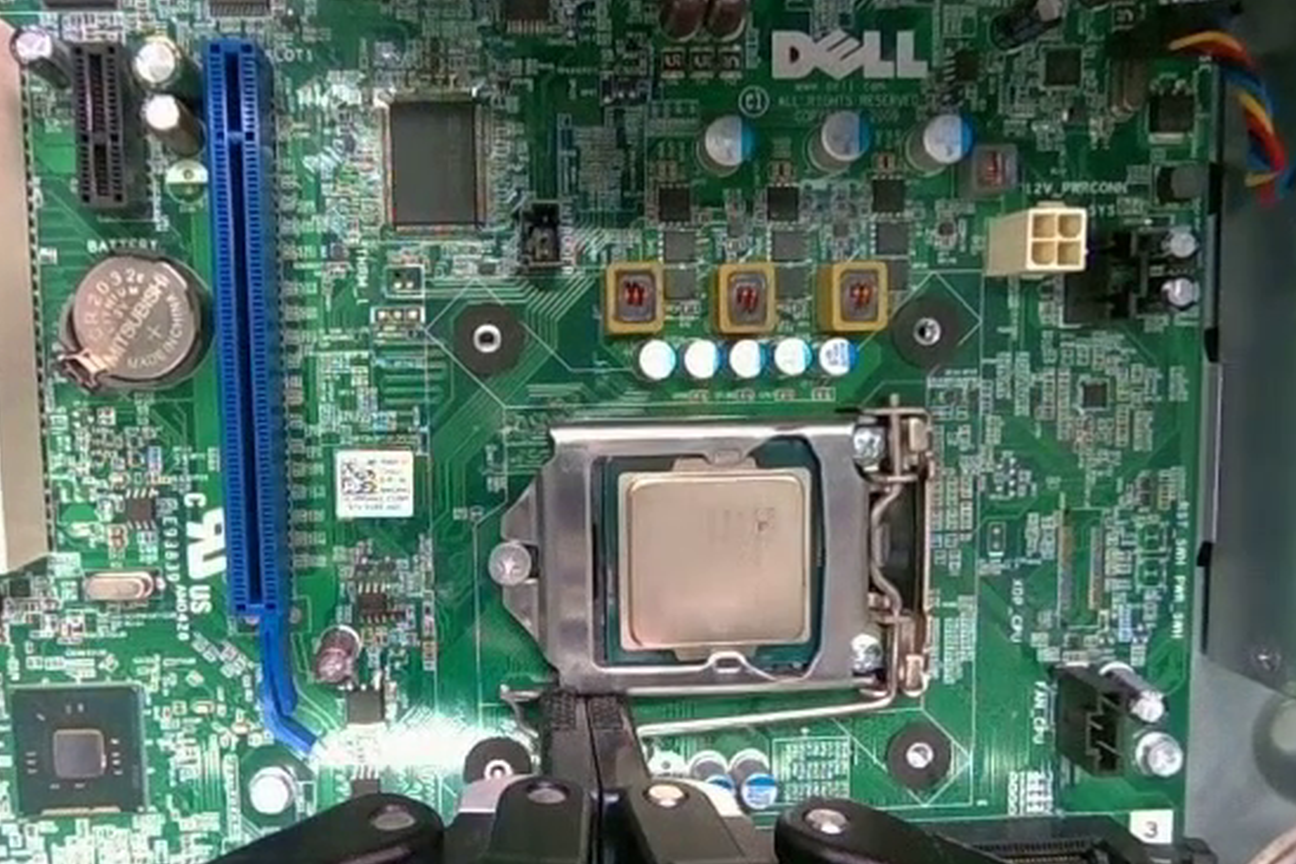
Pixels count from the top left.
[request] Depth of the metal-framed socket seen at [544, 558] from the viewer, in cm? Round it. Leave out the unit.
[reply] 16
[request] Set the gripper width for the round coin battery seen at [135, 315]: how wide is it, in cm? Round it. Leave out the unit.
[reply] 2
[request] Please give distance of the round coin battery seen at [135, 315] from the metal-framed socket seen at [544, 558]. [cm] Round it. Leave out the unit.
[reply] 8
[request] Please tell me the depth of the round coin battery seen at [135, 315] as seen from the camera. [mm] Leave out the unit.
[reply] 149
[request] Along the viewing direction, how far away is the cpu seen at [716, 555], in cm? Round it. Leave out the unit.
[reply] 16
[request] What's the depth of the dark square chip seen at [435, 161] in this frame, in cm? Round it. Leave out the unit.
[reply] 15
